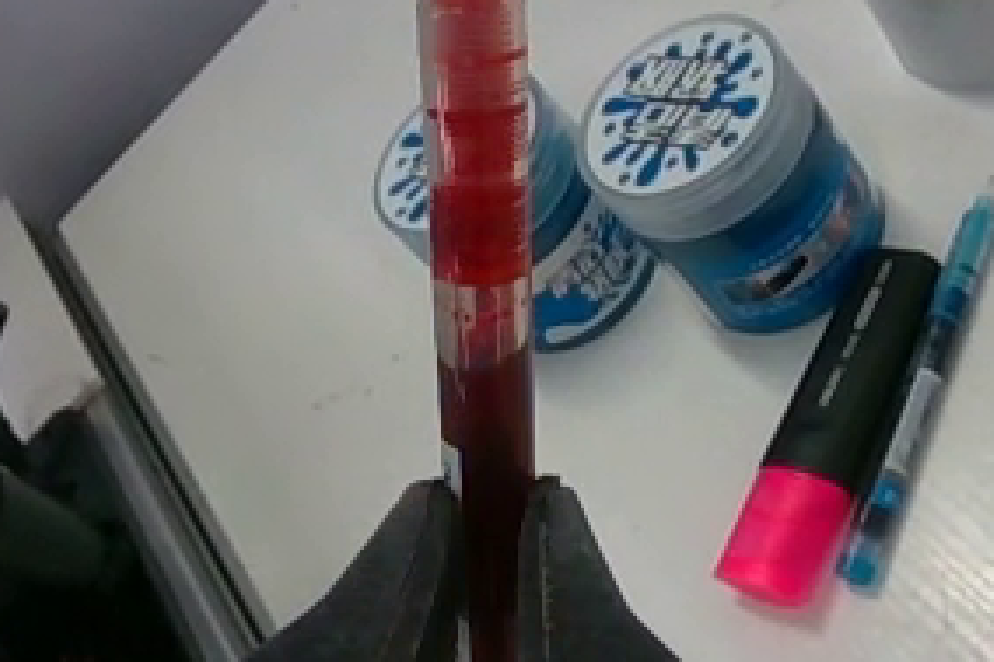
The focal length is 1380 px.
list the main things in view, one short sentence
There's a red pen in the gripper, two jars with blue contents, a black and pink highlighter and a blue pen on a white table.
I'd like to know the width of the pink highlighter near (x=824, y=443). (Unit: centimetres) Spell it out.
three centimetres
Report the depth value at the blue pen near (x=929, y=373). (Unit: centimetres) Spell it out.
thirty-six centimetres
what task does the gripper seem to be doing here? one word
Grasping
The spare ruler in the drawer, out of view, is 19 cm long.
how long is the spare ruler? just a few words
19 cm
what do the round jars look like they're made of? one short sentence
They look like clear plastic.
